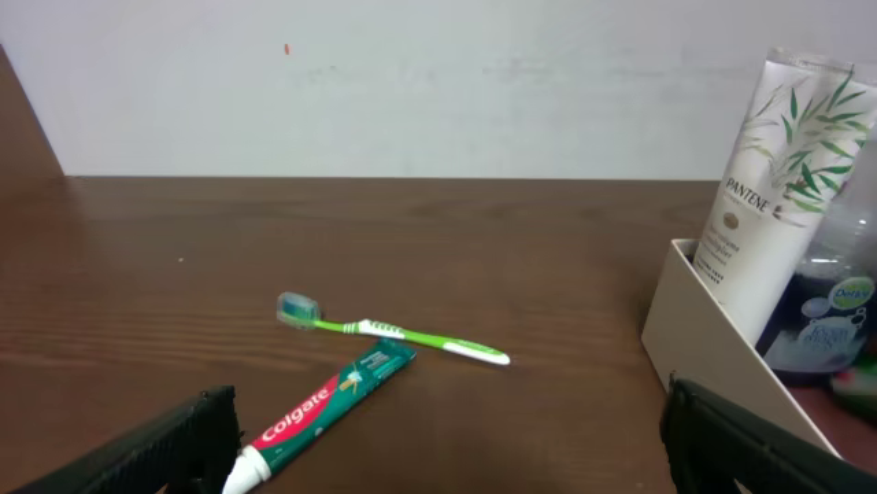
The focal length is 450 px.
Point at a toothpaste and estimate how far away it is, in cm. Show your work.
Location: (278, 445)
Opposite edges: (302, 402), (324, 429)
Span in the image = sqrt((324 - 302)^2 + (429 - 402)^2) = 35 px
Real span ≈ 2.1 cm
Depth = focal length * real span / span in the image = 450 * 2.1 / 35 = 27.0 cm
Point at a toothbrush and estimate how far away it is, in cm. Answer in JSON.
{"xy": [296, 308], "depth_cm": 35.7}
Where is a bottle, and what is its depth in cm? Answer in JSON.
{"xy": [820, 328], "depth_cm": 27.8}
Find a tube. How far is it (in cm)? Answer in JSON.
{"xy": [811, 115], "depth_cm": 20.8}
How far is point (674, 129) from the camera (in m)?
0.573
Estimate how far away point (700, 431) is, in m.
0.077
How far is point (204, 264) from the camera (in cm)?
44.4
